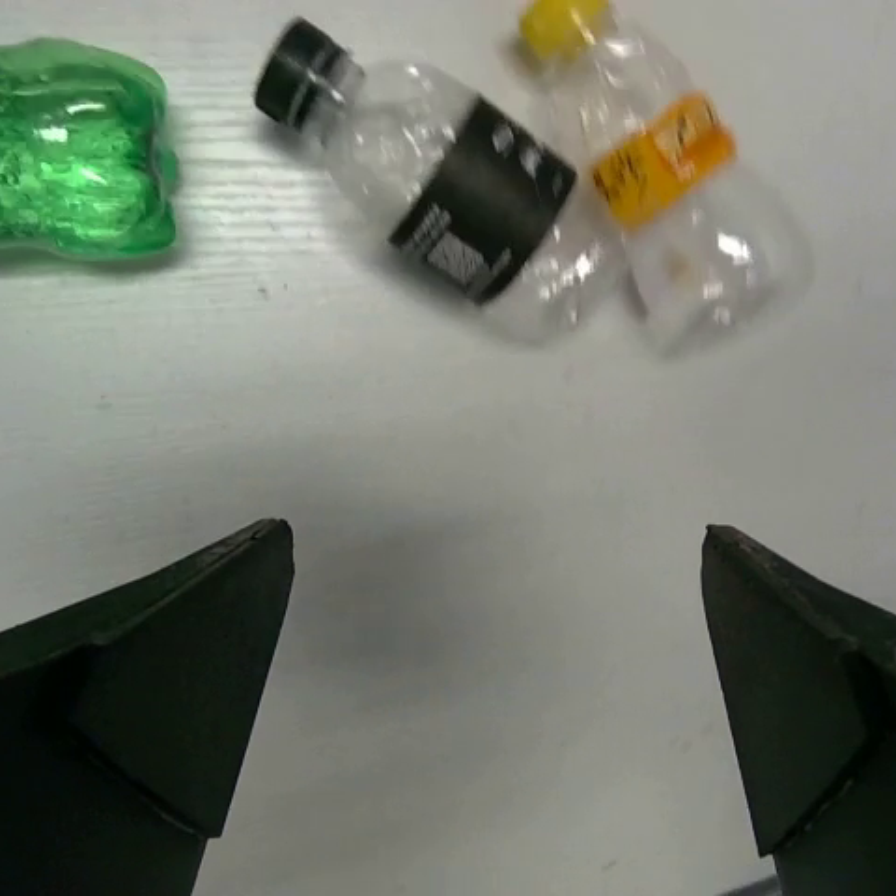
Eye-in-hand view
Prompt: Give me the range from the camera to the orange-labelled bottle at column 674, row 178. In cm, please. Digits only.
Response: 26.1

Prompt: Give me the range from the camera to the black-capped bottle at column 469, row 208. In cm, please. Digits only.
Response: 23.4

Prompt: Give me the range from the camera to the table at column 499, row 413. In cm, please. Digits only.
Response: 31.2

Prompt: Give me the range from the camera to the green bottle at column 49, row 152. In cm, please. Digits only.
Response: 20.3

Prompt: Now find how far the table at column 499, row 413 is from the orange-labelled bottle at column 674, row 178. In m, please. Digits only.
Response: 0.115

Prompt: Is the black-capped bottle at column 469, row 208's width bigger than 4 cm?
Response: Yes

